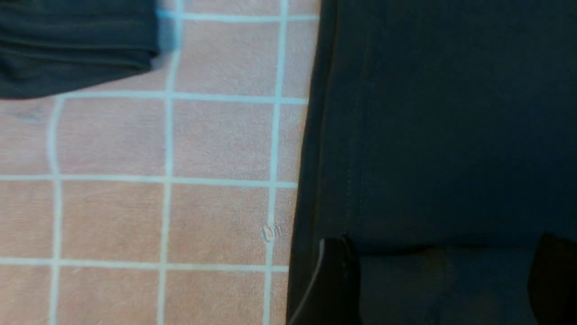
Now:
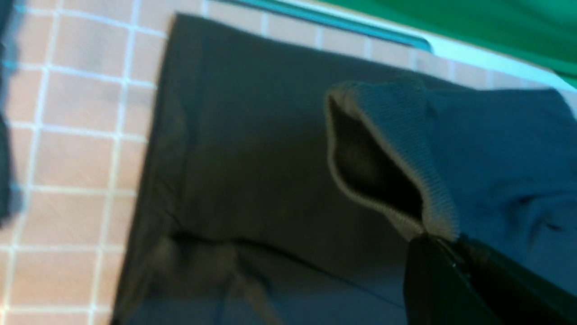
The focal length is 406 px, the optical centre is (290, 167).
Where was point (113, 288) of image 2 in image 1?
[293, 153]
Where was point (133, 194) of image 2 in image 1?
[312, 17]
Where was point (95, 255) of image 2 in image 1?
[267, 107]
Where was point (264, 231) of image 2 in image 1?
[513, 72]
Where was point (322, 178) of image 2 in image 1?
out of view
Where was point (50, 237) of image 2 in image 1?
[208, 81]
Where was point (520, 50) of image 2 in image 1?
out of view
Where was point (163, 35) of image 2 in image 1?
out of view
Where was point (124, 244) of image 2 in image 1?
[304, 92]
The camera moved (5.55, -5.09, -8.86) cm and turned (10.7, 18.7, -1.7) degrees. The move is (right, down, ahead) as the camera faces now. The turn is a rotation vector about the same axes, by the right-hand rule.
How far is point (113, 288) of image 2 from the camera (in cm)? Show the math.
Match in image 1: (293, 153)
Lens distortion: small
With the camera's turn undone = (293, 153) rotated by (-10.7, -18.7, 1.7) degrees = (154, 229)
Disparity in y = 229 − 288 = -59 px
Pixels from centre = 229 − 167 = 62 px
Depth = (focal length × move down − pixels from centre × move ahead) ÷ disparity = (406 × (-5.09) − 62 × (-8.86)) ÷ (-59) = (-2066.54 − (-549.32)) ÷ (-59) = -1517.22 ÷ (-59) = 25.7 cm
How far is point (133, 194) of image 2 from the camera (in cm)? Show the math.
Match in image 1: (312, 17)
Lens distortion: small
With the camera's turn undone = (312, 17) rotated by (-10.7, -18.7, 1.7) degrees = (182, 94)
Disparity in y = 94 − 194 = -100 px
Pixels from centre = 94 − 167 = -73 px
Depth = (focal length × move down − pixels from centre × move ahead) ÷ disparity = (406 × (-5.09) − (-73) × (-8.86)) ÷ (-100) = (-2066.54 − 646.78) ÷ (-100) = -2713.32 ÷ (-100) = 27.1 cm
